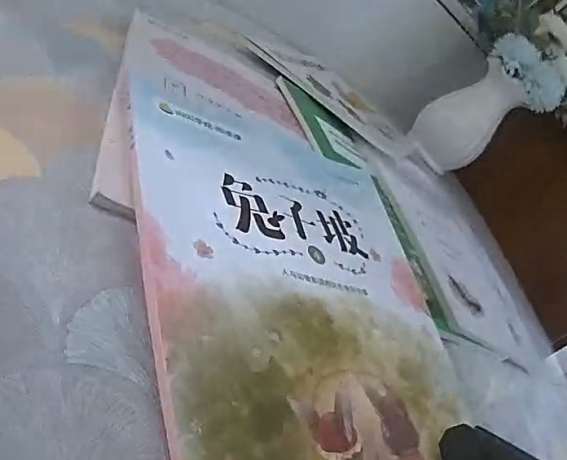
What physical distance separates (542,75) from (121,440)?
609mm

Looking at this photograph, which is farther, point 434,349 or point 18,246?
point 434,349

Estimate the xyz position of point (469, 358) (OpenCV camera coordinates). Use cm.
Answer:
(12.1, 7.7, 29.8)

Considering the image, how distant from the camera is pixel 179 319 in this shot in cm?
14.9

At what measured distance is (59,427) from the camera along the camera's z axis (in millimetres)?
103

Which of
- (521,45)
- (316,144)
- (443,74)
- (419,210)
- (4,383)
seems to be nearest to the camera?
(4,383)

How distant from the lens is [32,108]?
6.92 inches

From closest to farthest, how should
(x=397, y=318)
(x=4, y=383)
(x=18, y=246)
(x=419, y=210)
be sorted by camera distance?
1. (x=4, y=383)
2. (x=18, y=246)
3. (x=397, y=318)
4. (x=419, y=210)

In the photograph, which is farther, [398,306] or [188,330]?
[398,306]

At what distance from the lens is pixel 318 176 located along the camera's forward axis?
28.9cm

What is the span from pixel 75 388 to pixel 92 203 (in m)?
0.07

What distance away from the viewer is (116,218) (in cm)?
16.7

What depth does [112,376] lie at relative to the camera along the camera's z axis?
0.405ft

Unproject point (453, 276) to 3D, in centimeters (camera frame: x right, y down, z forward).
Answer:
(12.7, 3.0, 35.8)

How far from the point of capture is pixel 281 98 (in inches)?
13.91

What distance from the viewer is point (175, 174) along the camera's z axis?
0.20 metres

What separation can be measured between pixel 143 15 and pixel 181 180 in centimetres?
18.1

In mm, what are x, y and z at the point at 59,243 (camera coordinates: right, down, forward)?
(-68, 2, 142)

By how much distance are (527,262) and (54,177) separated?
64.7cm

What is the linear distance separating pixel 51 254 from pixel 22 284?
1.6 cm

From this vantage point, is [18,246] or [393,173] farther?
[393,173]

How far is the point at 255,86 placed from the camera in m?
0.34

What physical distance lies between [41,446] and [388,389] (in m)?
0.14
